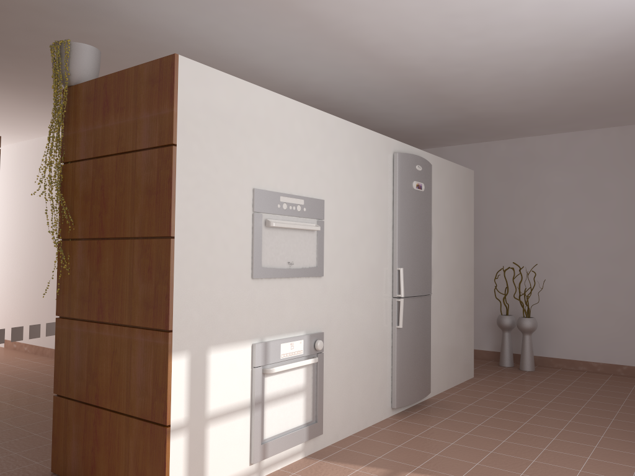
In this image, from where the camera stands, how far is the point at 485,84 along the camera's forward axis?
4303mm

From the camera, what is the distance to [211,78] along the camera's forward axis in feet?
8.38

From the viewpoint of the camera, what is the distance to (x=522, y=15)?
309 centimetres

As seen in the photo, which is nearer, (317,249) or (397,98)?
(317,249)

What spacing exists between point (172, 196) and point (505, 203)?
4.73 meters

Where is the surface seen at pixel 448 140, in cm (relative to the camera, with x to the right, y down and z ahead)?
(150, -112, 631)

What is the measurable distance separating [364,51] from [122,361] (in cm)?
244

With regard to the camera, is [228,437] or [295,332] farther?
[295,332]

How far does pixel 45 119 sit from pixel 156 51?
252 cm

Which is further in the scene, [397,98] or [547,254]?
[547,254]

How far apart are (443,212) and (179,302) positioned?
2945mm

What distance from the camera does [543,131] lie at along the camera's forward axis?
5.83m

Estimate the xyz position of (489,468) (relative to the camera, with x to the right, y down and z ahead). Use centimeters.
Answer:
(92, 124, 295)

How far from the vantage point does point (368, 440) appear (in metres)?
3.40

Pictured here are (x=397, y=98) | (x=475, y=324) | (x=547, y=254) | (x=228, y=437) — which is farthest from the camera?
(x=475, y=324)

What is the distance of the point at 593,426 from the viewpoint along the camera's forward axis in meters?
3.73

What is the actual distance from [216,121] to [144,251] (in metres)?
0.69

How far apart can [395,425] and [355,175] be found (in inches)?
67.1

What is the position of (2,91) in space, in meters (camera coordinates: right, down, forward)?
(-2.65, -1.23, 4.63)

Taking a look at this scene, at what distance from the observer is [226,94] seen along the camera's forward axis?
263 cm

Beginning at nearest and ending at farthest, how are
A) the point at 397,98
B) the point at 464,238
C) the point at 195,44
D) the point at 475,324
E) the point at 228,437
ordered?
the point at 228,437 < the point at 195,44 < the point at 397,98 < the point at 464,238 < the point at 475,324

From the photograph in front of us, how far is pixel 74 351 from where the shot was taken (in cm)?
274

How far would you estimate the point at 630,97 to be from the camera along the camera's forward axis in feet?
15.1
